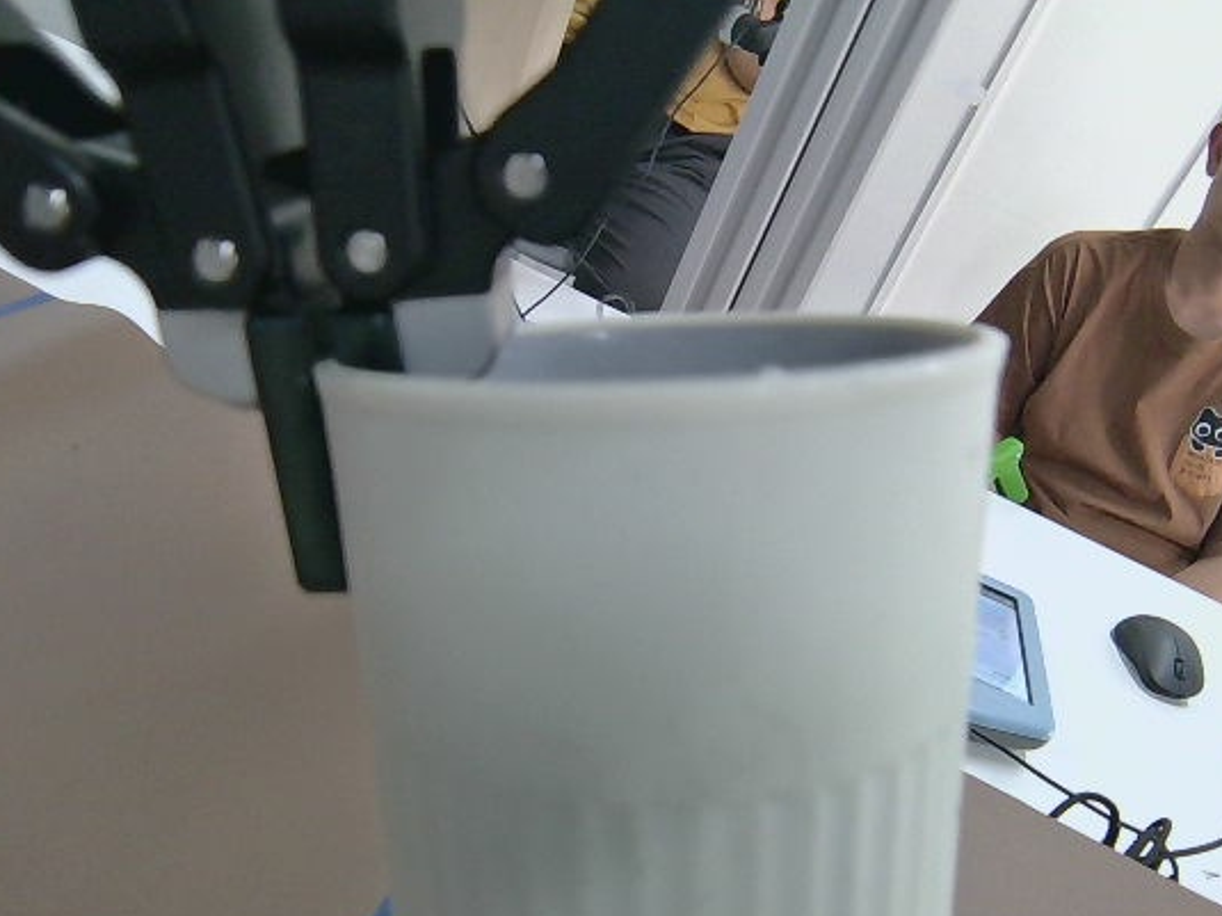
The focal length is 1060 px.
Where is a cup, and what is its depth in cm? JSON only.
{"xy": [663, 553], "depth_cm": 11.7}
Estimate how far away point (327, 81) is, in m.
0.11
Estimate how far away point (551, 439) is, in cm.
11.3
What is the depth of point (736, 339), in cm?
19.1
